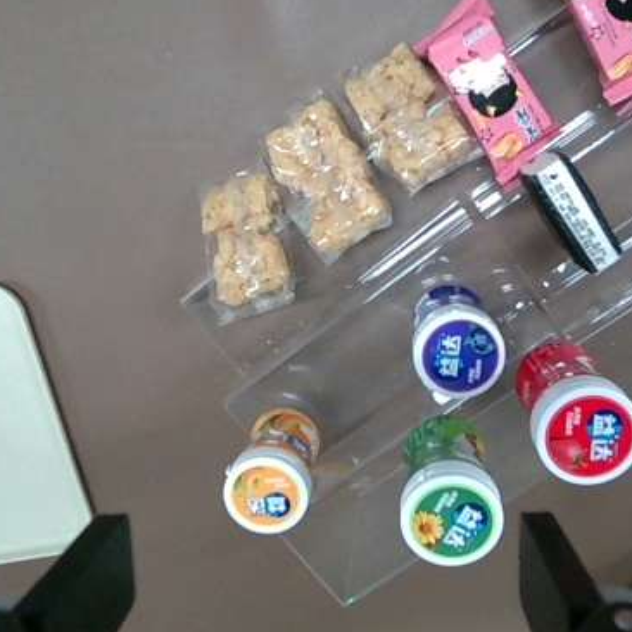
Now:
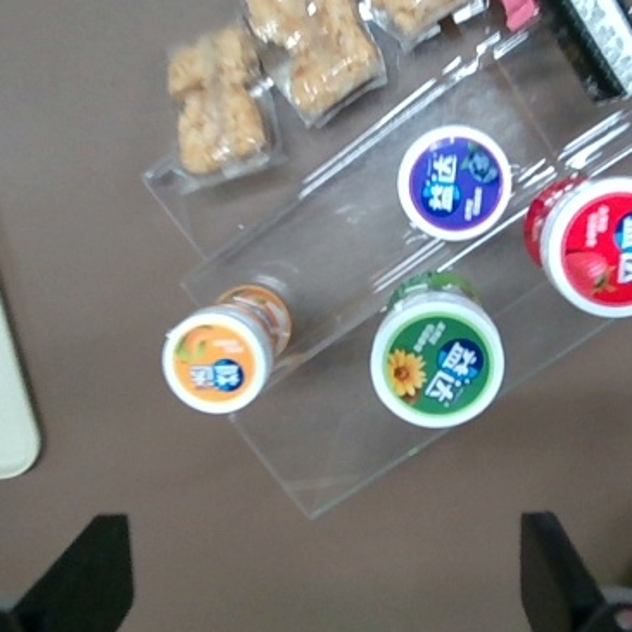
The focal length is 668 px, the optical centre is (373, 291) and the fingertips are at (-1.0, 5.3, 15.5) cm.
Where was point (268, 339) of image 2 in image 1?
[307, 468]
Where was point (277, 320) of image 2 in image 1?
[309, 440]
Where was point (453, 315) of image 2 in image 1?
[463, 485]
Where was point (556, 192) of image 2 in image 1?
[541, 364]
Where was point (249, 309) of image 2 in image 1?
[291, 446]
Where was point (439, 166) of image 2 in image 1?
[446, 343]
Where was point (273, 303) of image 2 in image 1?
[305, 424]
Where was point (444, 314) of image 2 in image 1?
[456, 485]
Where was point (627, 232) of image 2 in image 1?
[596, 424]
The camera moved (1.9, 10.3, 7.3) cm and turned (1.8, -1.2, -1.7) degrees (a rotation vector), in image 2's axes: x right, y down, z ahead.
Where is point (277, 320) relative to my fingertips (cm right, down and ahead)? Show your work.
Match in image 1: (309, 440)
Lens distortion: small
Corrected for the turn = (309, 440) rotated by (-1.8, 1.2, 1.7) degrees = (318, 460)
Parallax in y = 460 - 320 = 140 px
Pixels from centre = 460 - 291 = 169 px
Depth = (focal length × move down - pixels from centre × move ahead) / parallax = (668 × 10.3 - 169 × 7.3) / 140 = (6880.4 - 1233.7) / 140 = 5646.7 / 140 = 40.3 cm
Right of the camera = (x - centre x) × depth / focal length = (277 - 373) × 40.3 / 668 = -5.8 cm
Down from the camera = (y - centre y) × depth / focal length = (320 - 291) × 40.3 / 668 = 1.7 cm
Offset = (right, down, depth) - fingertips = (-5.8, 1.7, 40.3) - (-1.0, 5.3, 15.5) = (-4.8, -3.6, 24.8) cm
Between the fingers? no
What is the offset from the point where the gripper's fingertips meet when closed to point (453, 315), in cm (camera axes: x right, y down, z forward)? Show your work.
Match in image 1: (463, 485)
Lens distortion: small
Corrected for the turn = (463, 485) rotated by (-1.8, 1.2, 1.7) degrees = (472, 511)
Parallax in y = 511 - 315 = 196 px
Pixels from centre = 511 - 291 = 220 px
Depth = (focal length × move down - pixels from centre × move ahead) / parallax = (668 × 10.3 - 220 × 7.3) / 196 = (6880.4 - 1606) / 196 = 5274.4 / 196 = 26.9 cm
Right of the camera = (x - centre x) × depth / focal length = (453 - 373) × 26.9 / 668 = 3.2 cm
Down from the camera = (y - centre y) × depth / focal length = (315 - 291) × 26.9 / 668 = 1.0 cm
Offset = (right, down, depth) - fingertips = (3.2, 1.0, 26.9) - (-1.0, 5.3, 15.5) = (4.2, -4.3, 11.4) cm
Between the fingers? no
